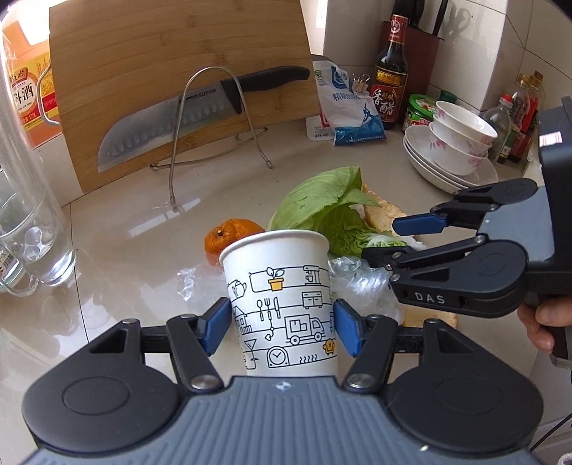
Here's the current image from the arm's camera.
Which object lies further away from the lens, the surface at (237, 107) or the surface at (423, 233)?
the surface at (237, 107)
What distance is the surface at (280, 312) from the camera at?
12.6 cm
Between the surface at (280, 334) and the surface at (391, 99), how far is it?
49.1 cm
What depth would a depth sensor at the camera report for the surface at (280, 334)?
12.3 cm
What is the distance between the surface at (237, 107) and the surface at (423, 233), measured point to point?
25.5 cm
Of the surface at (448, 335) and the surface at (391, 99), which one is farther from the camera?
the surface at (391, 99)
